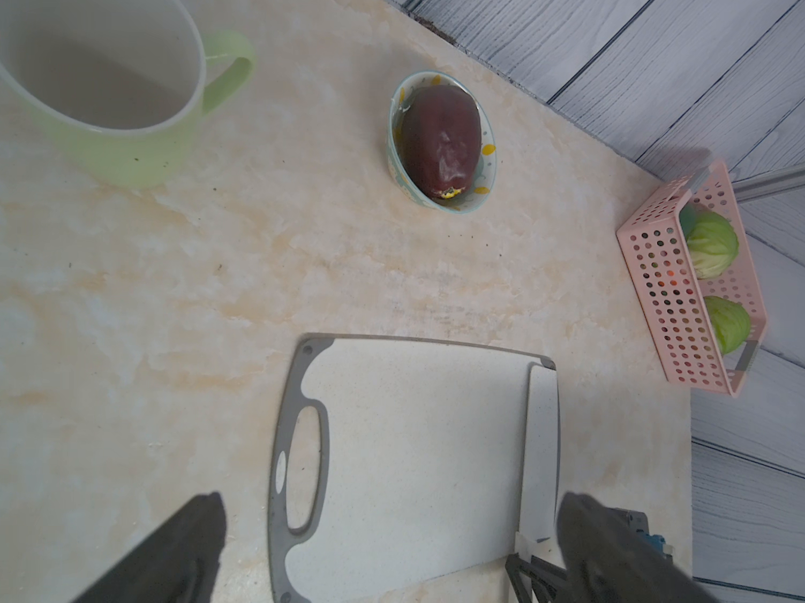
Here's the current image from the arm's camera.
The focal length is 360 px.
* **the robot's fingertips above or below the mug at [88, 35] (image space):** below
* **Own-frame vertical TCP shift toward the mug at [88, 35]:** up
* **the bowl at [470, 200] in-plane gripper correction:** 9 cm to the right / 1 cm up
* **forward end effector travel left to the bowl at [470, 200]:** 28 cm
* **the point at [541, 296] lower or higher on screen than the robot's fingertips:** higher
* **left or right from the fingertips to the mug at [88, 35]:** left
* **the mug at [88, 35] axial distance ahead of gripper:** 16 cm
